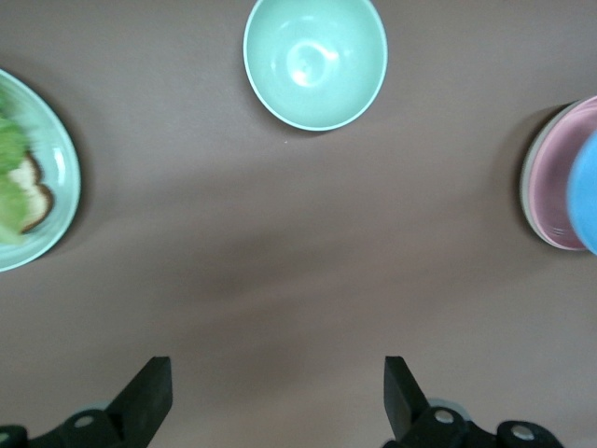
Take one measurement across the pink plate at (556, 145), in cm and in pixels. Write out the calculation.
Physical size ≈ 16.6 cm
Edge pixels: (550, 244), (562, 110)
Size in pixels = √((562 - 550)² + (244 - 110)²) = 135 px
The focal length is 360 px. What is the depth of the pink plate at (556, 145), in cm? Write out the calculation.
Depth = focal length · physical size / size in pixels = 360 · 16.6 / 135 = 44.3 cm
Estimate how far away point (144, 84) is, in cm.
35.2
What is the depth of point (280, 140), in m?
0.391
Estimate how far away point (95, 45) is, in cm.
33.6
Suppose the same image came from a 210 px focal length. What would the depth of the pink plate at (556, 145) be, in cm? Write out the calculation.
Depth = focal length · physical size / size in pixels = 210 · 16.6 / 135 = 25.8 cm
